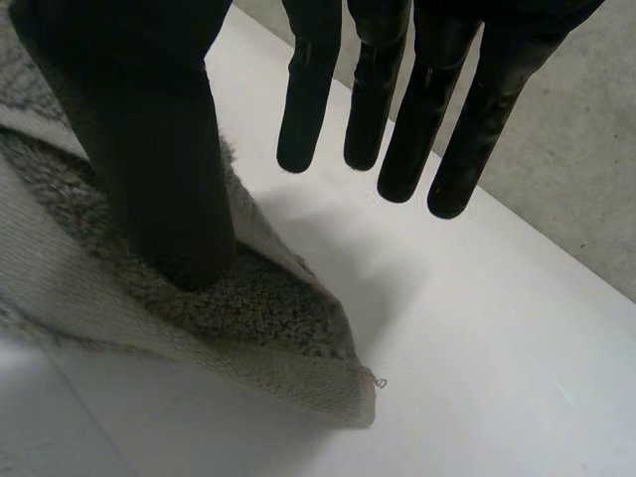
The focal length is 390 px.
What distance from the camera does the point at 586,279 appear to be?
17.42 inches

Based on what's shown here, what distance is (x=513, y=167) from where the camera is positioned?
51.7 centimetres

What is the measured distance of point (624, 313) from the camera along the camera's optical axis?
16.37 inches

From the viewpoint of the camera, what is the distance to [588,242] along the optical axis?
490 millimetres

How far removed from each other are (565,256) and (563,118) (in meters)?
0.170

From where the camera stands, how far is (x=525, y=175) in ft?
1.678

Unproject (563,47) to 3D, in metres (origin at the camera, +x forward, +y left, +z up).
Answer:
(0.461, -0.297, 0.224)

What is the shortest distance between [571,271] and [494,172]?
163 mm

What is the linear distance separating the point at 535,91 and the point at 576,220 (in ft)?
0.558

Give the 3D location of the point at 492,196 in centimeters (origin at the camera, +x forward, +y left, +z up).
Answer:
(53.3, -24.3, 5.3)

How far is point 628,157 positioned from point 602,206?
0.061m

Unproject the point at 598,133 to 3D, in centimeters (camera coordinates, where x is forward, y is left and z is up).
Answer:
(46.2, -33.9, 12.1)

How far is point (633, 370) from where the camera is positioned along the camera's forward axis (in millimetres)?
326

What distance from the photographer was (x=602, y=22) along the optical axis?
1.441ft

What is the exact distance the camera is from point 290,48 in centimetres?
62.2

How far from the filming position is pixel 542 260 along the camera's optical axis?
0.413 metres

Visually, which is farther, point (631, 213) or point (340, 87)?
point (340, 87)

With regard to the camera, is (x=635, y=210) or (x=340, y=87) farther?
(x=340, y=87)

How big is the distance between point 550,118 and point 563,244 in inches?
6.39

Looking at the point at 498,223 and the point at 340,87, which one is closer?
the point at 498,223

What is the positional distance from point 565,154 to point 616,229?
0.109 meters
